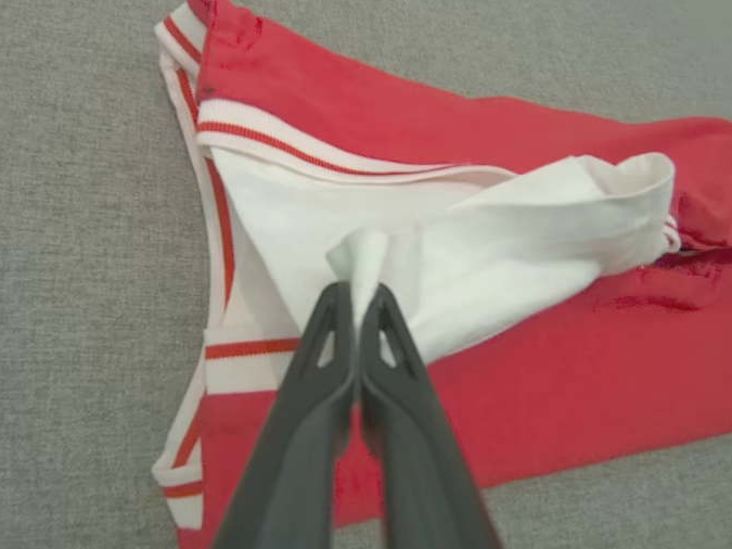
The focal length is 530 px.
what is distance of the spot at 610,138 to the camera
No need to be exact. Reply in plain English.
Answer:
The depth is 25 cm.
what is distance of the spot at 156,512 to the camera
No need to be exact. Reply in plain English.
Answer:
The depth is 14 cm.
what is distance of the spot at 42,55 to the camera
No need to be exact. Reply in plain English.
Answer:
The depth is 18 cm.
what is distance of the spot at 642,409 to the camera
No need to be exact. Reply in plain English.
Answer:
The depth is 21 cm.
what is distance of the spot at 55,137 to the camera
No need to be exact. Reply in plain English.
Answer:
The depth is 16 cm.
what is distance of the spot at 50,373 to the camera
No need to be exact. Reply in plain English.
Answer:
The depth is 14 cm.
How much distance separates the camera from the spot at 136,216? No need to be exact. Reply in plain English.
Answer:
16 cm or so.
